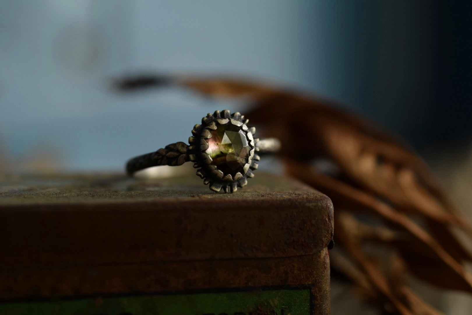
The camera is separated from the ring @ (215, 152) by 2.8 in.
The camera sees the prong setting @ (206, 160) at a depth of 2.7 in.
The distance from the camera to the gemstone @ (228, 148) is 2.8 in.
